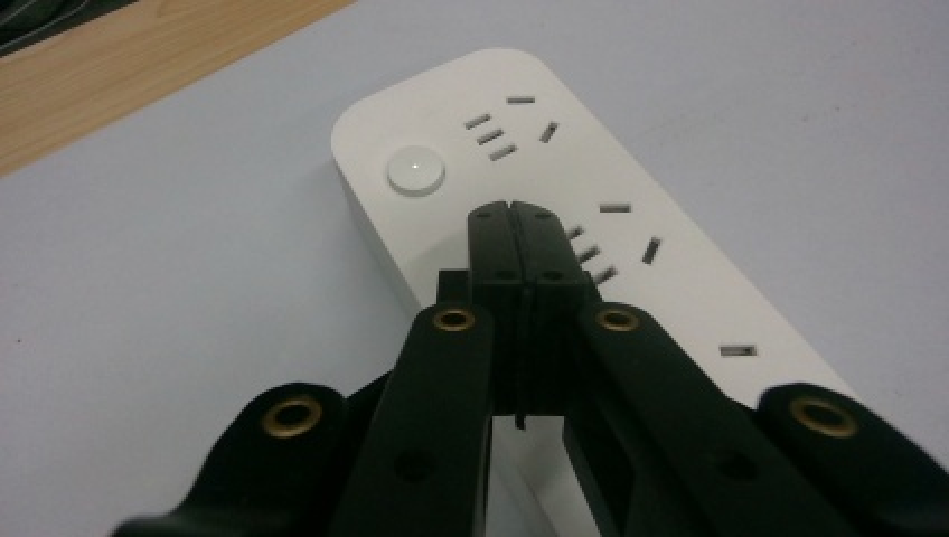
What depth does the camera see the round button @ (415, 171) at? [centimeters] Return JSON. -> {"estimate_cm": 12.4}
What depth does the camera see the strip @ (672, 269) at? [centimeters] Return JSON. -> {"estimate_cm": 11.3}
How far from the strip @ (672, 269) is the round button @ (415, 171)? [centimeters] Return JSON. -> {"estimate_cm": 6.7}
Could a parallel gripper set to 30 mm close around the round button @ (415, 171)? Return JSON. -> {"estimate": true}
